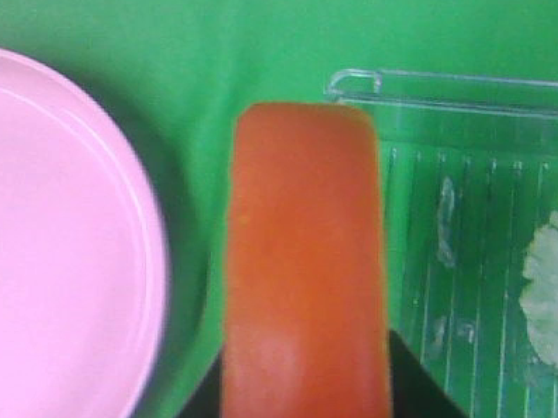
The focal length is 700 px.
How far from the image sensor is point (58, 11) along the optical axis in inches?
13.56

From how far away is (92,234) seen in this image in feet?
1.04

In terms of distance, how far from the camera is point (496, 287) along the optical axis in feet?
0.98

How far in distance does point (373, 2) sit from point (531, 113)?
0.09 m

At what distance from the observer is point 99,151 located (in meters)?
0.31

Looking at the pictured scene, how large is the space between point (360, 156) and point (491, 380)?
0.769 ft

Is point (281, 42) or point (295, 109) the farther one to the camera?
point (281, 42)

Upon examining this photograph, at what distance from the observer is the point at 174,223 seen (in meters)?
0.32

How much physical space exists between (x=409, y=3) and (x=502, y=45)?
0.05 meters

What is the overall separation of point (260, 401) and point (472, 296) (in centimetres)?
23.9

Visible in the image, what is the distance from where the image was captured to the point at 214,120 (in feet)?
1.07

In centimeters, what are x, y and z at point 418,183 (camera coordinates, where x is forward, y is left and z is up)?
(31.0, -6.2, 1.1)

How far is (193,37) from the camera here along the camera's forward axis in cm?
33.3

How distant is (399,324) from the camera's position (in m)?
0.30

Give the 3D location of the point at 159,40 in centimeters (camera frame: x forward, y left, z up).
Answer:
(33.5, 5.7, 8.0)

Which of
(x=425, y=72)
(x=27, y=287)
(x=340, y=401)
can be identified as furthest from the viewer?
(x=27, y=287)

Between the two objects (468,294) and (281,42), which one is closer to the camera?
(468,294)

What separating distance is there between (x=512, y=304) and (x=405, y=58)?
0.12 metres

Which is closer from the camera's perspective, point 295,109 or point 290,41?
point 295,109

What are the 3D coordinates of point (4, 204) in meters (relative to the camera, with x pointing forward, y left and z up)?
(0.330, 0.127, 0.002)

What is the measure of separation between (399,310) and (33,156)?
0.18m

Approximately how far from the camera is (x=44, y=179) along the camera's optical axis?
0.33 m

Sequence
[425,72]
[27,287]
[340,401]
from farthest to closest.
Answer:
[27,287]
[425,72]
[340,401]
